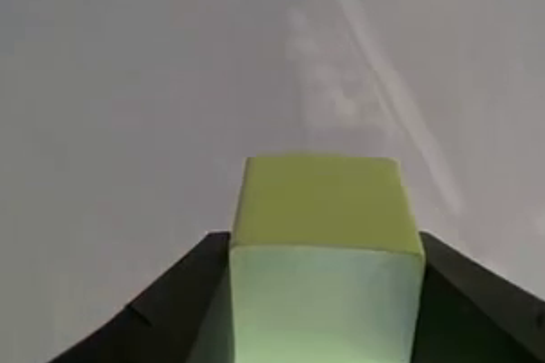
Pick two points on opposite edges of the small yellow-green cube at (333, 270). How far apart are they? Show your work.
Real size ≈ 2.9 cm
Endpoints: (229, 265), (422, 276)
Size in pixels = sqrt((422 - 229)^2 + (276 - 265)^2) = 193 px
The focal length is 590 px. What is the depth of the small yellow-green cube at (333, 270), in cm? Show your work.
Distance = focal length * real size / size in pixels = 590 * 2.9 / 193 = 8.9 cm
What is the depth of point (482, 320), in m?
0.070
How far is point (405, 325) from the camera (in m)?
0.091
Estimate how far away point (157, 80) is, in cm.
34.0
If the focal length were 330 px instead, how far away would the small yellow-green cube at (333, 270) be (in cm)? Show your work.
Distance = focal length * real size / size in pixels = 330 * 2.9 / 193 = 5.0 cm
